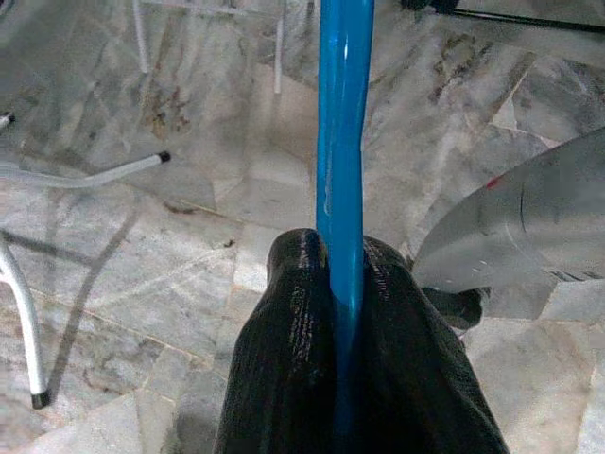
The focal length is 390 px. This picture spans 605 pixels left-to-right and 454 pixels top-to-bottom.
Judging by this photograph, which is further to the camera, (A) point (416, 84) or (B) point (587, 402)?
(A) point (416, 84)

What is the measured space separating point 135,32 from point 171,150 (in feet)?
1.646

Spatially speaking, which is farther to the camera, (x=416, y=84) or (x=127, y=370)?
(x=416, y=84)

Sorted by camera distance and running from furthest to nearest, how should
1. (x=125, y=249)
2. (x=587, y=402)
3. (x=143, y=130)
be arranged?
(x=143, y=130)
(x=125, y=249)
(x=587, y=402)

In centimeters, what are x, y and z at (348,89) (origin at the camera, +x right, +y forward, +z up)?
(0.8, 6.8, 2.5)

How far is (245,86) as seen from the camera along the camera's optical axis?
1068mm

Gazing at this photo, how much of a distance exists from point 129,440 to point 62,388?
0.176 m

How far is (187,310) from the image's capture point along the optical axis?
80.0cm

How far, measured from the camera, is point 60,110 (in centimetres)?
105.4

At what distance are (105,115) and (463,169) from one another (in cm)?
95.4

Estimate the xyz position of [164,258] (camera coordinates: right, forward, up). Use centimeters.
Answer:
(-30.9, 85.1, -6.9)

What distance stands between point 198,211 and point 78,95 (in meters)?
0.548

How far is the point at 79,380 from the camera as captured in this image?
75.4 centimetres

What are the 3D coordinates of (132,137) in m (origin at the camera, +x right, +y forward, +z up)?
(-0.449, 1.000, 0.239)

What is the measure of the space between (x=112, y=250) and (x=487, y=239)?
81.2 cm

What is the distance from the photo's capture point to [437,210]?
87.9 cm

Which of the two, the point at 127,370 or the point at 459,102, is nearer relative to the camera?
the point at 127,370

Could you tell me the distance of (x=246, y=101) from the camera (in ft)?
3.414

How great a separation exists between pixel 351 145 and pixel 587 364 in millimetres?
905

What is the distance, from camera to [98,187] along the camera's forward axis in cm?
93.7

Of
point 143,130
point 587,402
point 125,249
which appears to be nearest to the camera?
point 587,402

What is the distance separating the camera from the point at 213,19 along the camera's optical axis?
1201 millimetres

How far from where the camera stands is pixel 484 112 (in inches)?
38.96
